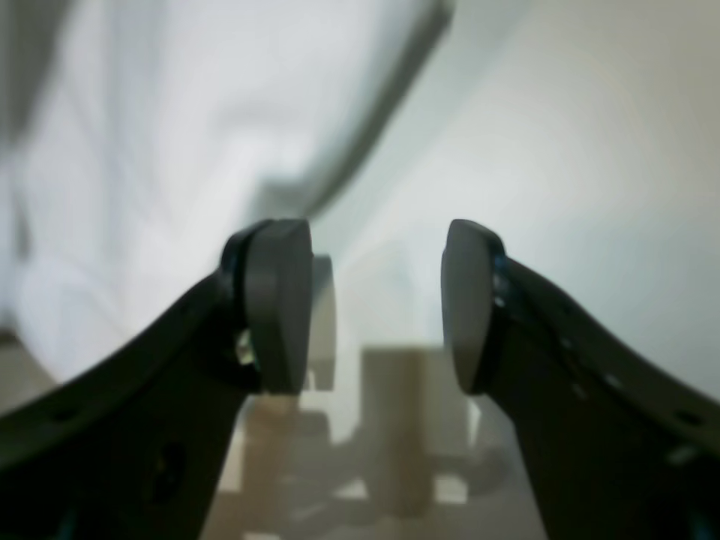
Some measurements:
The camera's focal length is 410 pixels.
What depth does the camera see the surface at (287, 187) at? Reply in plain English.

From where the picture was taken, the surface at (287, 187) is about 140 mm away.

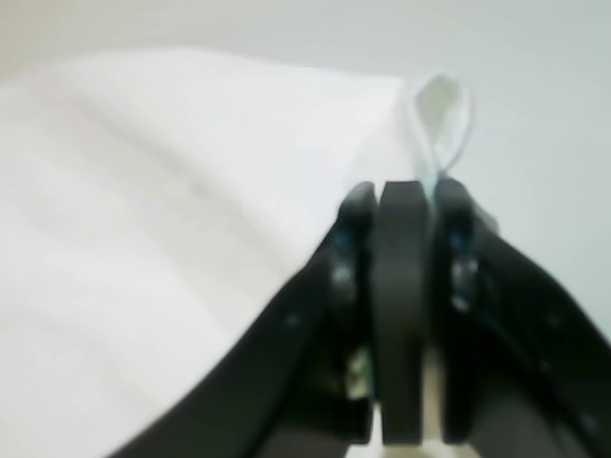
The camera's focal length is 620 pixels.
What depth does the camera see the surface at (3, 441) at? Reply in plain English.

From where the picture was taken, the surface at (3, 441) is about 200 mm away.

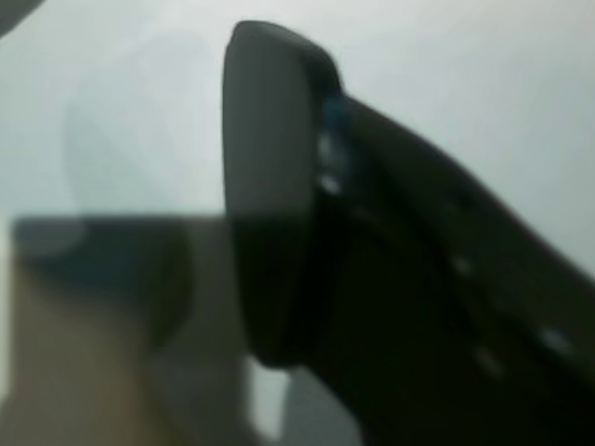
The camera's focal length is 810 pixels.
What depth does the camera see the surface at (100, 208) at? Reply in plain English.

From where the picture was taken, the surface at (100, 208) is about 109 mm away.

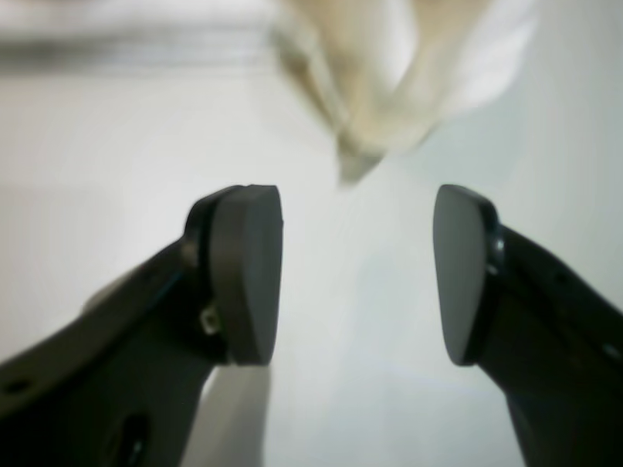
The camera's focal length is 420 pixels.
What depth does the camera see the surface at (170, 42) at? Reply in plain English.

From where the picture was taken, the surface at (170, 42) is about 179 mm away.

